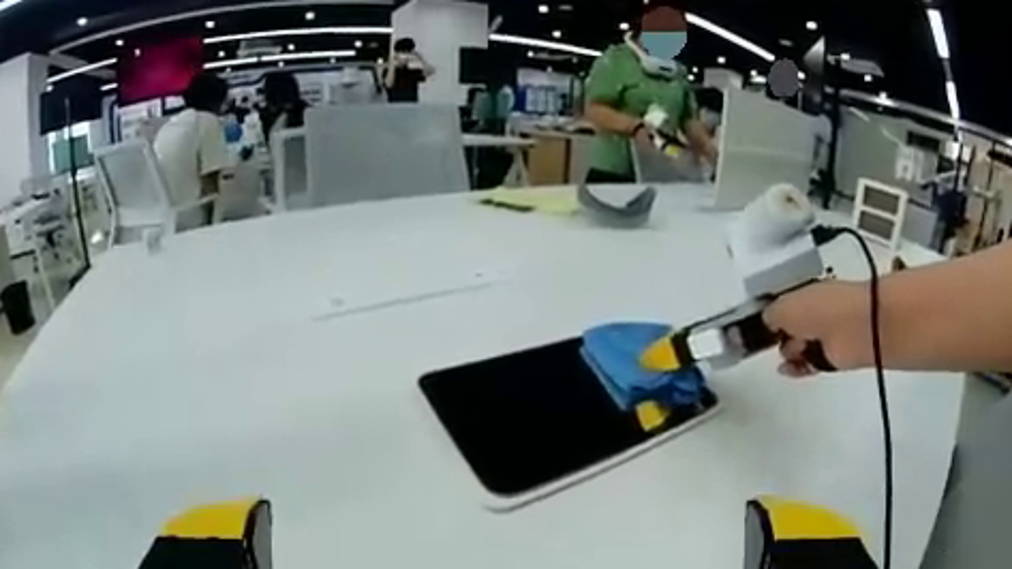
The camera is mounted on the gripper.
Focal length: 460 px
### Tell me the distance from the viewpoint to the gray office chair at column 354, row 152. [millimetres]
about 1080 mm

